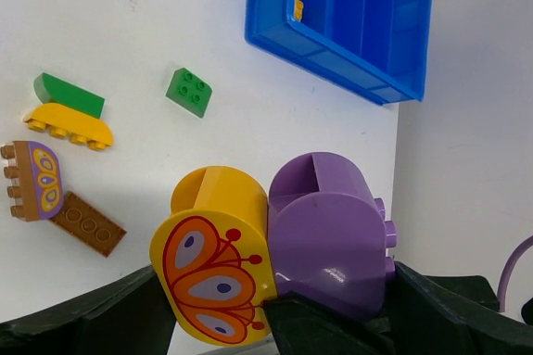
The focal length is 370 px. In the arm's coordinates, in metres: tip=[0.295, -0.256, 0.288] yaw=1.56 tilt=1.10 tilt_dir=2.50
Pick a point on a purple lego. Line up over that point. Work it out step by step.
Purple lego: at (330, 236)
Spot straight below the gripper: (281, 266)
Gap right in the picture ≈ -0.015 m (as if seen from straight overhead; perspective puts the point's pixel right of the landing spot)
Gap up in the picture ≈ 0.016 m
Picture right, in the arm's axes = (cos(yaw), sin(yaw)) = (cos(1.56), sin(1.56)) = (0.011, 1.000)
Picture up, in the arm's axes = (-sin(yaw), cos(yaw)) = (-1.000, 0.011)
Move = gap right × picture right + gap up × picture up = -0.015 × (0.011, 1.000) + 0.016 × (-1.000, 0.011) = (-0.016, -0.015) m
Goal = tip + move = (0.295, -0.256) + (-0.016, -0.015) = (0.279, -0.271) m
Length of the move = √((-0.016)² + (-0.015)²) = 0.022 m
Lined up to begin with (within 0.02 m)? 0.022 ≥ 0.02, so no
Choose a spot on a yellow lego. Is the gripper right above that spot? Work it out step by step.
Yellow lego: at (209, 250)
Spot straight below the gripper: (281, 266)
Gap right in the picture ≈ -0.039 m
Gap up in the picture ≈ 0.012 m
Picture right, in the arm's axes = (cos(yaw), sin(yaw)) = (cos(1.56), sin(1.56)) = (0.011, 1.000)
Picture up, in the arm's axes = (-sin(yaw), cos(yaw)) = (-1.000, 0.011)
Move = gap right × picture right + gap up × picture up = -0.039 × (0.011, 1.000) + 0.012 × (-1.000, 0.011) = (-0.012, -0.039) m
Goal = tip + move = (0.295, -0.256) + (-0.012, -0.039) = (0.283, -0.295) m
Length of the move = √((-0.012)² + (-0.039)²) = 0.041 m
Lined up (within 0.02 m)? 0.041 ≥ 0.02, so no
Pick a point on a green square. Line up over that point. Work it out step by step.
Green square: at (188, 90)
Spot straight below the gripper: (281, 266)
Gap right in the picture ≈ 0.112 m (as if seen from straight overhead; perspective puts the point's pixel left of the landing spot)
Gap up in the picture ≈ 0.142 m
Picture right, in the arm's axes = (cos(yaw), sin(yaw)) = (cos(1.56), sin(1.56)) = (0.011, 1.000)
Picture up, in the arm's axes = (-sin(yaw), cos(yaw)) = (-1.000, 0.011)
Move = gap right × picture right + gap up × picture up = 0.112 × (0.011, 1.000) + 0.142 × (-1.000, 0.011) = (-0.141, 0.114) m
Goal = tip + move = (0.295, -0.256) + (-0.141, 0.114) = (0.154, -0.142) m
Length of the move = √((-0.141)² + 0.114²) = 0.181 m
Lined up to begin with (within 0.02 m)? 0.181 ≥ 0.02, so no
